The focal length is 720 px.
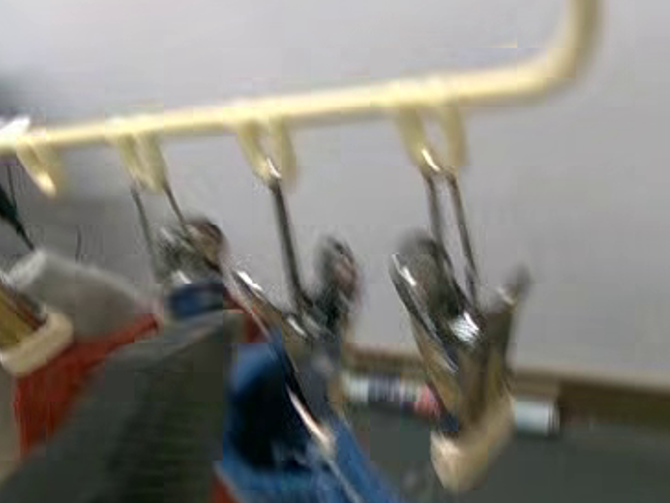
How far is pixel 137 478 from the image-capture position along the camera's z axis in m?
0.073

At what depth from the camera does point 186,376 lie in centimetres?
8.8

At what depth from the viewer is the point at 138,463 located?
0.073 metres

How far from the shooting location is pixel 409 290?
0.548 ft
